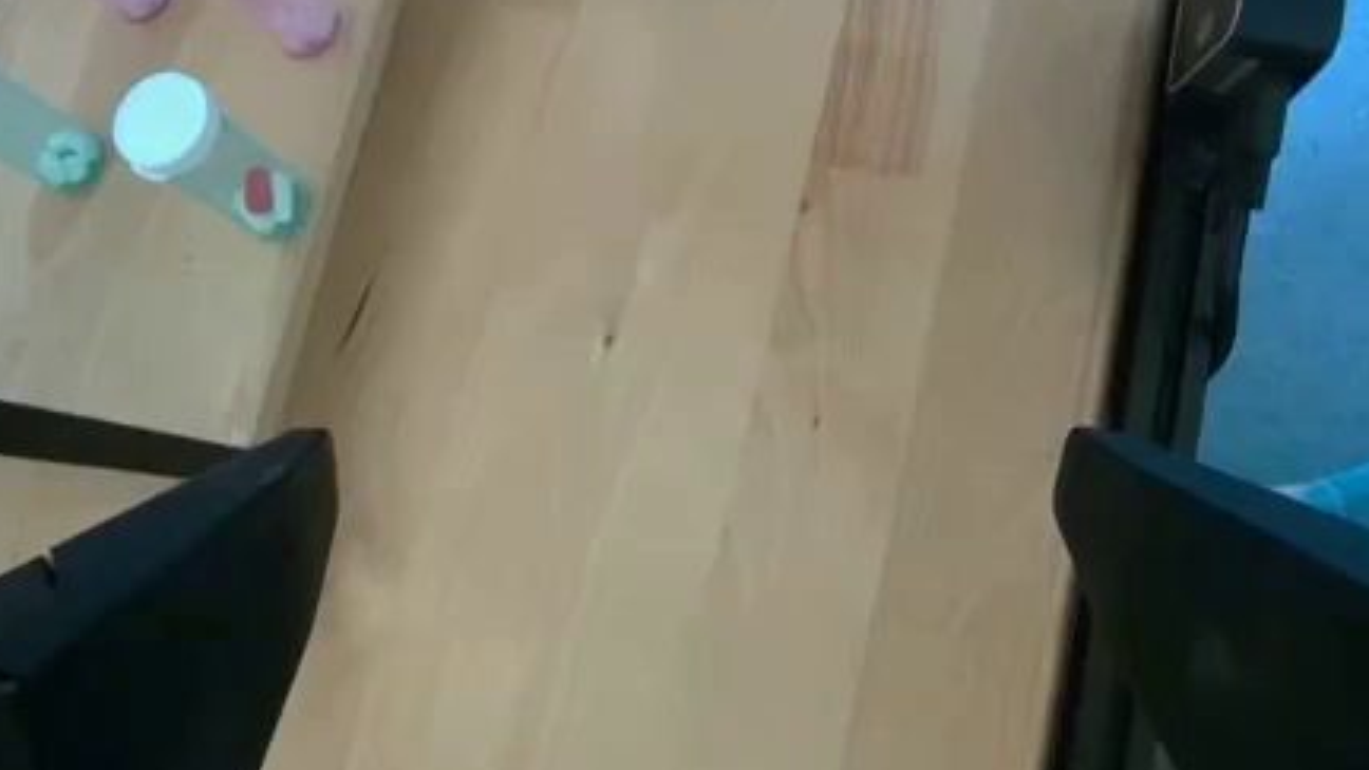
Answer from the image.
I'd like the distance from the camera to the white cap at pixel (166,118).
Around 259 mm
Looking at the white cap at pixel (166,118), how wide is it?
Around 26 mm
